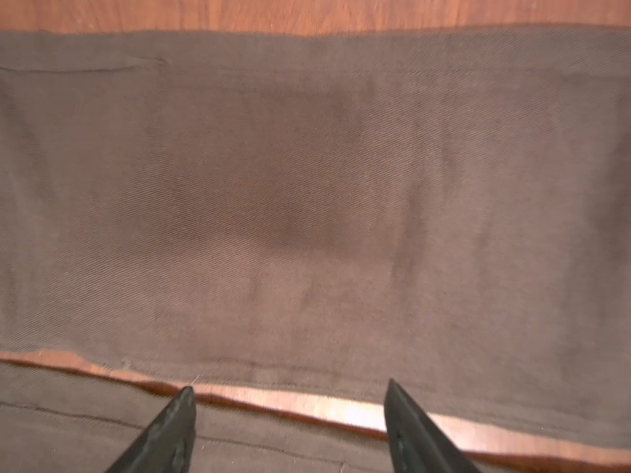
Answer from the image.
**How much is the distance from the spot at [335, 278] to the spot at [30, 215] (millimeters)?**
Looks like 229 mm.

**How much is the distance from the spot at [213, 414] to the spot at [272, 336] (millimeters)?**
Looks like 67 mm.

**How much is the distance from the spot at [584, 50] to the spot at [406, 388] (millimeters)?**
Looks like 228 mm.

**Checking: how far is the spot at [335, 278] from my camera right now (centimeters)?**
That's 17.9 cm.

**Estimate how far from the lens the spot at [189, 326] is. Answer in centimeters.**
Around 17.9 cm.

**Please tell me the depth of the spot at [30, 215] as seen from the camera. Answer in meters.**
0.180 m or so.

